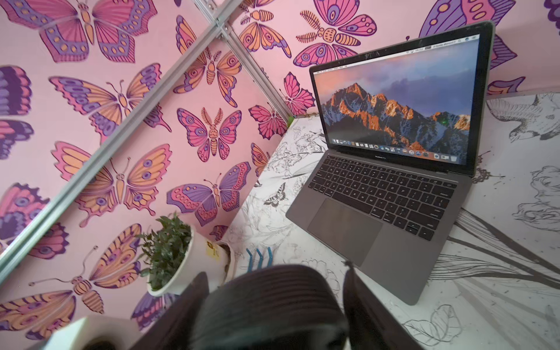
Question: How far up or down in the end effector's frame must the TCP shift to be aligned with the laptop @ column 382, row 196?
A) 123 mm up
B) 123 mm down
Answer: B)

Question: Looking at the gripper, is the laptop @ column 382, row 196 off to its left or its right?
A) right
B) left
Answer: A)

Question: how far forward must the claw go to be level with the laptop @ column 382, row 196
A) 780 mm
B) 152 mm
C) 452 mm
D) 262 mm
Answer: D)

